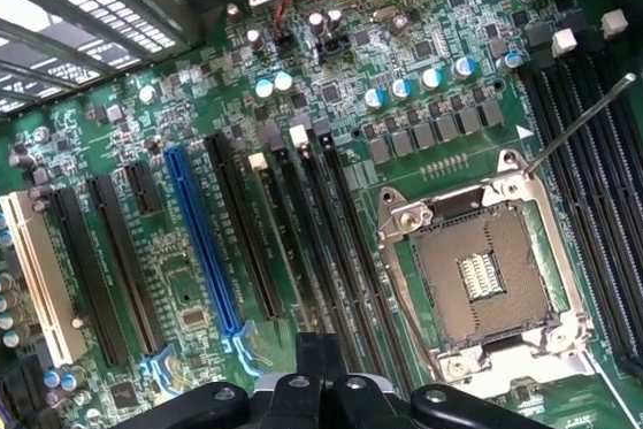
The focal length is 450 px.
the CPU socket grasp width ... 7.8 centimetres
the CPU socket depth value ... 20.6 centimetres
